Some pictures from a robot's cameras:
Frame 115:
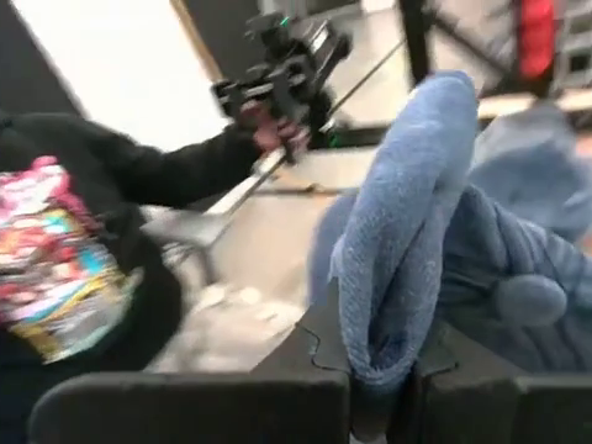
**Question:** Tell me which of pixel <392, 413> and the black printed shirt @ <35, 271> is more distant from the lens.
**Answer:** The black printed shirt @ <35, 271>.

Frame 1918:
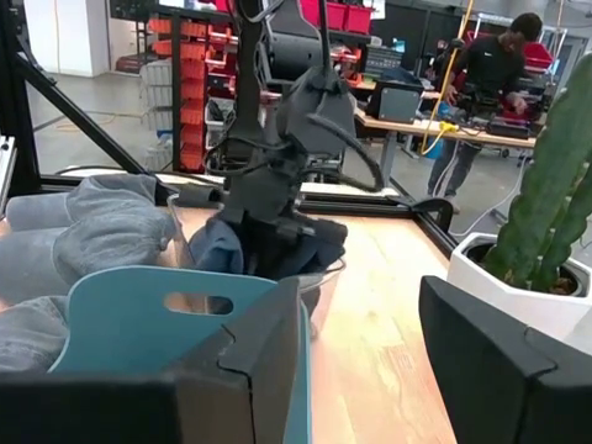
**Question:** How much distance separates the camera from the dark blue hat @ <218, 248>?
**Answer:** 39.3 cm.

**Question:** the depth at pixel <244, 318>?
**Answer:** 7.8 cm.

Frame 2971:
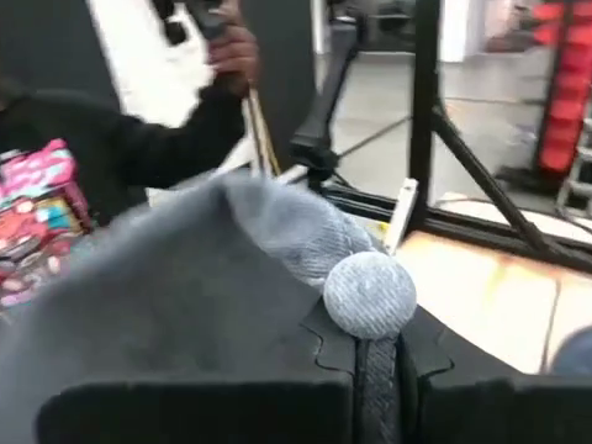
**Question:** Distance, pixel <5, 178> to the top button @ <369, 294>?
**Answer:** 58.0 cm.

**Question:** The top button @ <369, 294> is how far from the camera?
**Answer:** 7.5 cm.

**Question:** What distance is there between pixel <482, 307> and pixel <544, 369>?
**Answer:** 12.4 cm.

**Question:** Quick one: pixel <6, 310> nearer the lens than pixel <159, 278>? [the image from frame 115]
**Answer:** Yes.

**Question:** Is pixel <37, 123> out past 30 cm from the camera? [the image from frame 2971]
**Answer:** Yes.

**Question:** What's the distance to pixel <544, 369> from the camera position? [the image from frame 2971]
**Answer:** 47.4 cm.

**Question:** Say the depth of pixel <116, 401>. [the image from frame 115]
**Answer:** 3.5 cm.

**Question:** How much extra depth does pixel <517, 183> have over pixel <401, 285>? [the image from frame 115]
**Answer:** 30.8 cm.

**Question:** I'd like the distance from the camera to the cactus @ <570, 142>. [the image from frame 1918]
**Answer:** 32.9 cm.

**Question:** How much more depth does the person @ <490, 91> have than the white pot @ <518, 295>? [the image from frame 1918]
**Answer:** 237.0 cm.

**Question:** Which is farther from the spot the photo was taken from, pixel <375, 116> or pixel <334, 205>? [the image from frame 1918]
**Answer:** Pixel <375, 116>.

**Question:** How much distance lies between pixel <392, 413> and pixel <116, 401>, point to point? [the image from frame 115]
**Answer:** 5.4 cm.

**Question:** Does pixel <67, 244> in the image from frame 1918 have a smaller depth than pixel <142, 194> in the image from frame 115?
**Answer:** Yes.

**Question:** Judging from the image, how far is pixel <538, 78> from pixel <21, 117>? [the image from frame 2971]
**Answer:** 263.9 cm.

